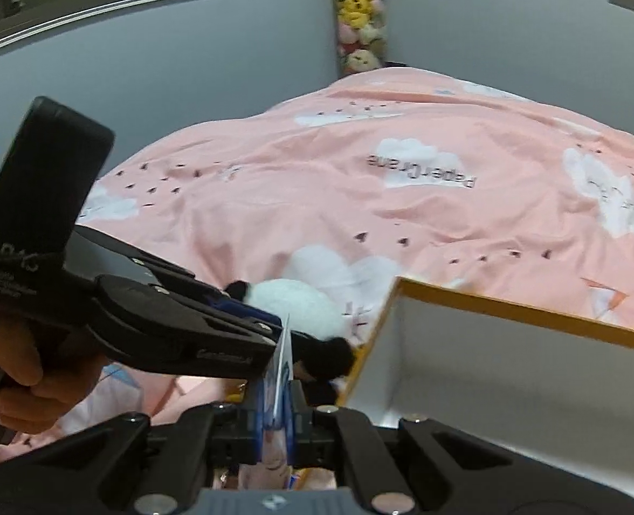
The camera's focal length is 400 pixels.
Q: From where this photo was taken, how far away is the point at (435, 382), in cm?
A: 32.7cm
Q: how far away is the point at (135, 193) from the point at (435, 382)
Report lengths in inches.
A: 21.1in
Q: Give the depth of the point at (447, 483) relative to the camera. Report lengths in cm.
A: 6.1cm
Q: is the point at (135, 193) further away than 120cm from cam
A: no
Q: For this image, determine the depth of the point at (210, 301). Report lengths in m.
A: 0.237m
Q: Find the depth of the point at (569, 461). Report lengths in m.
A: 0.244m
